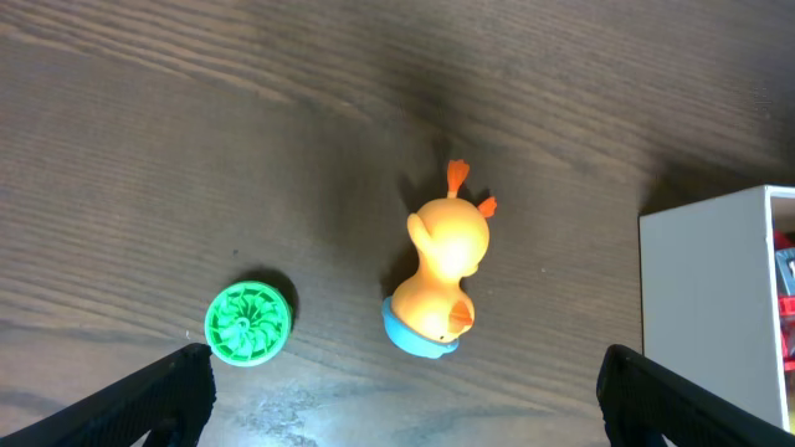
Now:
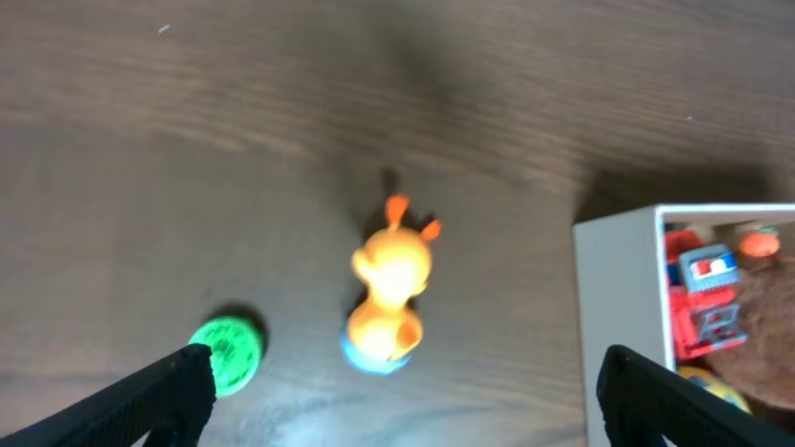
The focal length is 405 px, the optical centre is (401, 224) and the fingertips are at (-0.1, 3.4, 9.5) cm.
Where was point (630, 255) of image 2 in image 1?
[724, 243]
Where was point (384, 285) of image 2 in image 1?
[440, 258]
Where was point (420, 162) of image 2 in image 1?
[477, 134]
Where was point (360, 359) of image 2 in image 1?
[404, 339]
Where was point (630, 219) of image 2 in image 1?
[727, 202]
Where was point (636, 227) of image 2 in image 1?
[737, 210]
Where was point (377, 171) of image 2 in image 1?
[429, 140]
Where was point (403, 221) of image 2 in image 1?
[459, 192]
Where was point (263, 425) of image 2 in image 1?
[284, 409]
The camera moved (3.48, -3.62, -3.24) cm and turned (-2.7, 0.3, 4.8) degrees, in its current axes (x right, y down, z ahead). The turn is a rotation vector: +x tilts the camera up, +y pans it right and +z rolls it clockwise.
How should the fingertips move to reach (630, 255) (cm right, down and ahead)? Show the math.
In image 1: (724, 243)
Lens distortion: small
Without the rotation = (724, 243) rotated by (2.7, -0.3, -4.8) degrees = (720, 197)
Shift in x = 720 - 630 = 90 px
Pixels from centre = 720 - 401 = 319 px
Depth = (focal length × move right - pixels from centre × move ahead) / shift = (405 × 3.48 - 319 × (-3.24)) / 90 = (1409.4 - (-1033.56)) / 90 = 2442.96 / 90 = 27.1 cm
Right of the camera ≈ 15.5 cm
Down from the camera ≈ 2.1 cm
Offset = (right, down, depth) - fingertips = (15.5, 2.1, 27.1) - (-0.1, 3.4, 9.5) = (15.6, -1.3, 17.6) cm
Between the fingers? no
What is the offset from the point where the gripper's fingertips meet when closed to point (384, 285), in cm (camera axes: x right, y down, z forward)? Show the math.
In image 1: (440, 258)
Lens distortion: small
Without the rotation = (440, 258) rotated by (2.7, -0.3, -4.8) degrees = (440, 236)
Shift in x = 440 - 384 = 56 px
Pixels from centre = 440 - 401 = 39 px
Depth = (focal length × move right - pixels from centre × move ahead) / shift = (405 × 3.48 - 39 × (-3.24)) / 56 = (1409.4 - (-126.36)) / 56 = 1535.76 / 56 = 27.4 cm
Right of the camera = (x - centre x) × depth / focal length = (384 - 401) × 27.4 / 405 = -1.2 cm
Down from the camera = (y - centre y) × depth / focal length = (285 - 224) × 27.4 / 405 = 4.1 cm
Offset = (right, down, depth) - fingertips = (-1.2, 4.1, 27.4) - (-0.1, 3.4, 9.5) = (-1.1, 0.7, 17.9) cm
Between the fingers? no
